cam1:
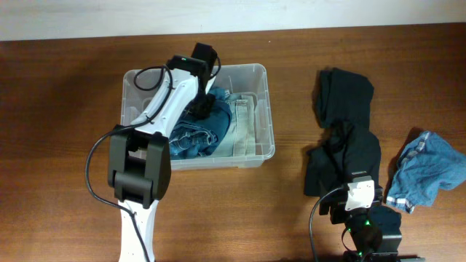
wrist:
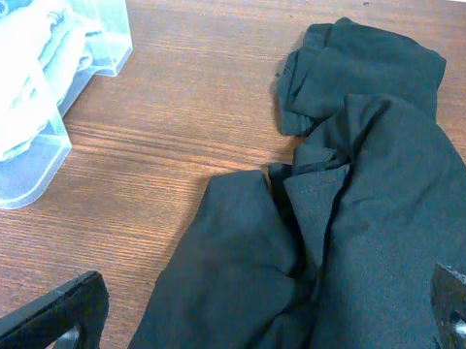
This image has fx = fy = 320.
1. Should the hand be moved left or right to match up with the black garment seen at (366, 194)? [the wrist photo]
right
